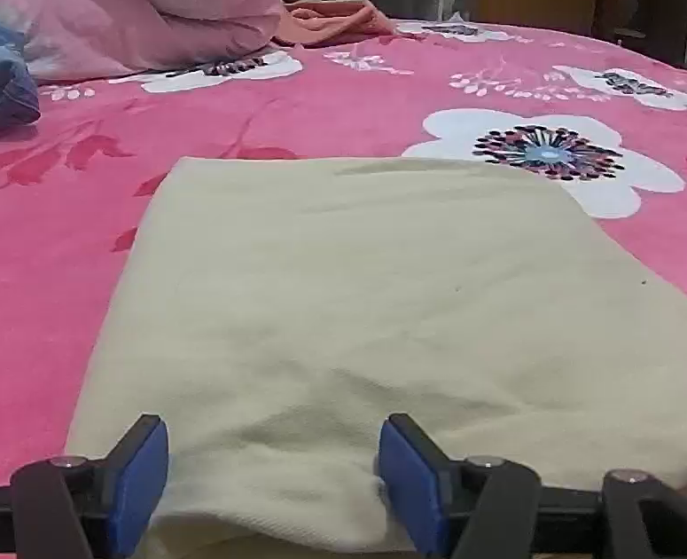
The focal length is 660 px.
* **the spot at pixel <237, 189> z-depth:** 0.28 metres
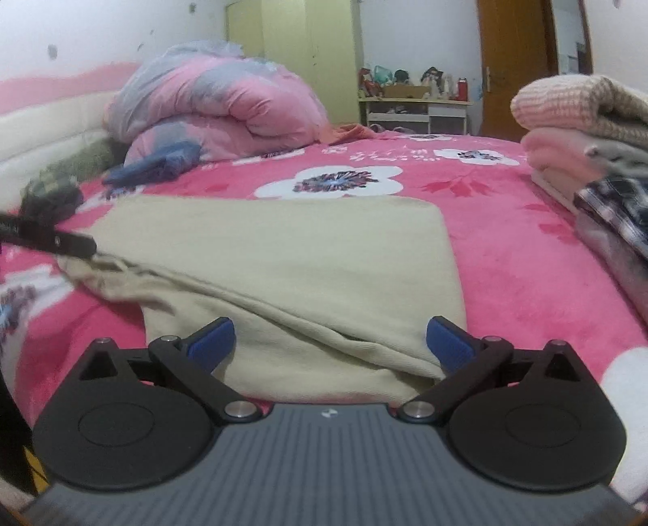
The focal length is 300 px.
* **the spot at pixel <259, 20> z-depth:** 1.88 metres
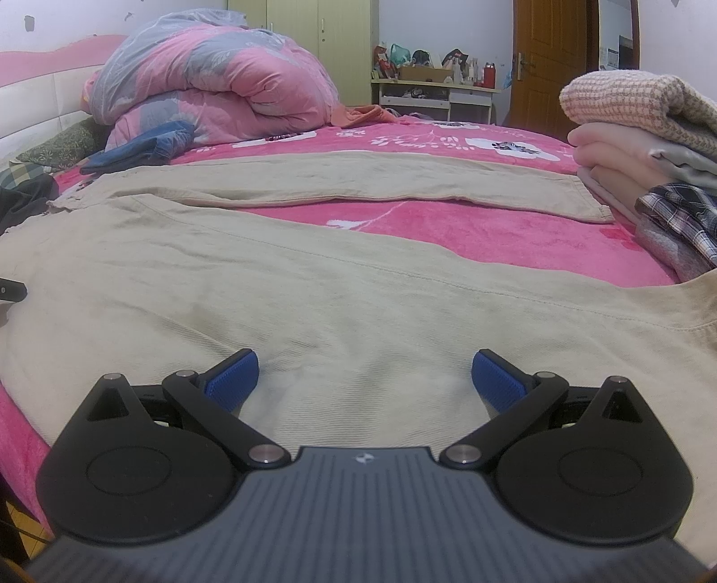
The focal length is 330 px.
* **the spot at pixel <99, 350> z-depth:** 0.14 metres
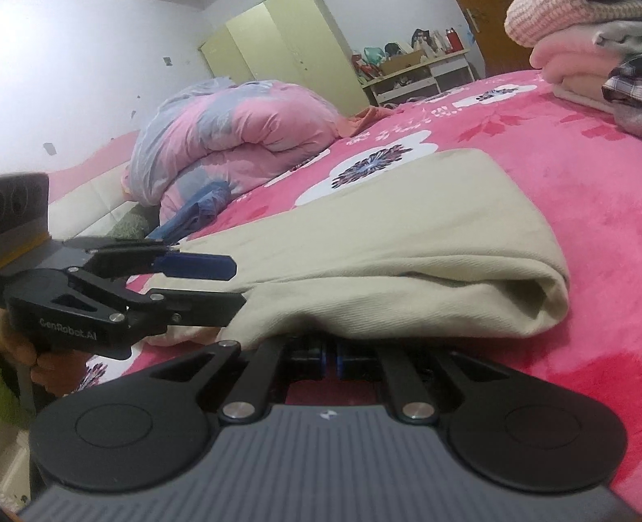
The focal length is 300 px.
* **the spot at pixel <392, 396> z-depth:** 0.06 metres
